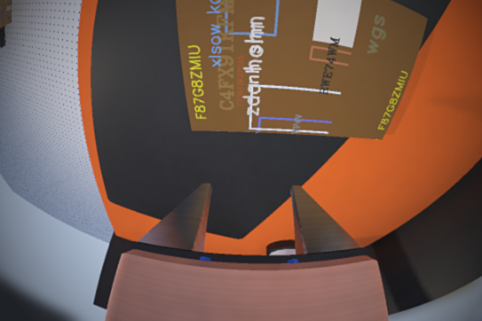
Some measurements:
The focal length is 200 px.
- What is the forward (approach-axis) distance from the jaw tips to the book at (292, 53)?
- Still 3.3 in.
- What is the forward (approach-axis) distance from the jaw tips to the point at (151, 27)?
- Still 3.6 in.
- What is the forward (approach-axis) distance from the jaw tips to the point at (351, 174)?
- Still 3.9 in.
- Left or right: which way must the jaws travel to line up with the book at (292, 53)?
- The book at (292, 53)? right.
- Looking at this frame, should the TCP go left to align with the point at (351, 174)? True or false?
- false
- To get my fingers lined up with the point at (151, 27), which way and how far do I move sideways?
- Approximately 3.4 in left.
